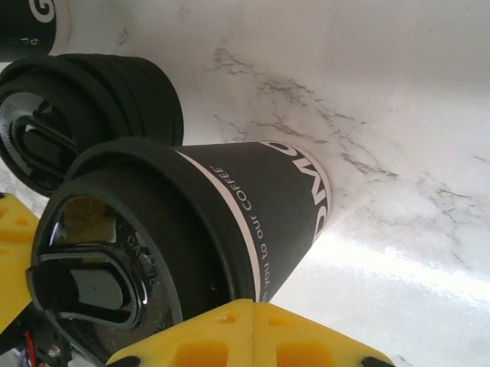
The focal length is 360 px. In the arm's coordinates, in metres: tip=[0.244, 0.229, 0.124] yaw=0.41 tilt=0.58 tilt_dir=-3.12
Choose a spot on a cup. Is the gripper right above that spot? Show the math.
Cup: pixel (15, 16)
Spot straight below the gripper: (366, 209)
Offset right in the image ≈ -0.228 m
Offset up in the image ≈ 0.112 m
Image right, in the arm's axes = (cos(yaw), sin(yaw)) = (cos(0.41), sin(0.41)) = (0.917, 0.399)
Image up, in the arm's axes = (-sin(yaw), cos(yaw)) = (-0.399, 0.917)
Move = offset right × image right + offset up × image up = -0.228 × (0.917, 0.399) + 0.112 × (-0.399, 0.917) = (-0.254, 0.012) m
Target = tip + move = (0.244, 0.229) + (-0.254, 0.012) = (-0.010, 0.241) m
Length of the move = √((-0.254)² + 0.012²) = 0.254 m
Lined up (within 0.02 m)? 0.254 ≥ 0.02, so no
